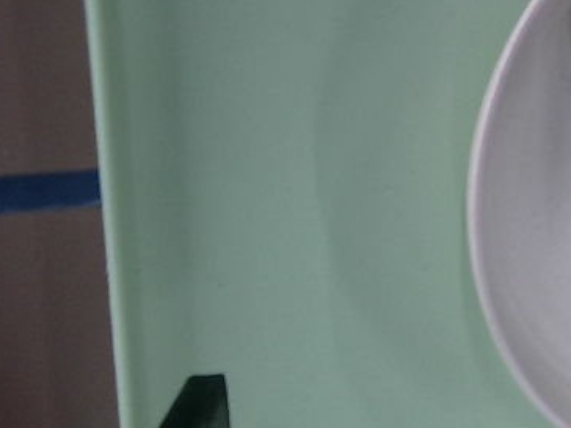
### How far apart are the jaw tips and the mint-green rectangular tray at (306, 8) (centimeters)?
11.1cm.

